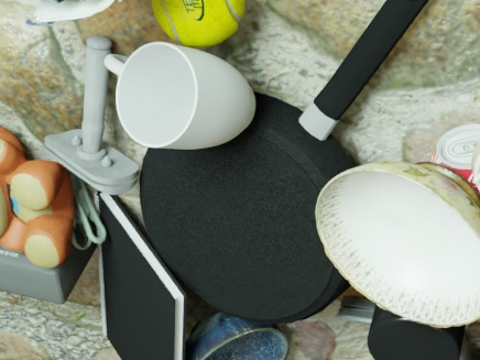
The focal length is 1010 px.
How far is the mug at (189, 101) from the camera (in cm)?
73.0
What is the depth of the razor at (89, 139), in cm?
81.5
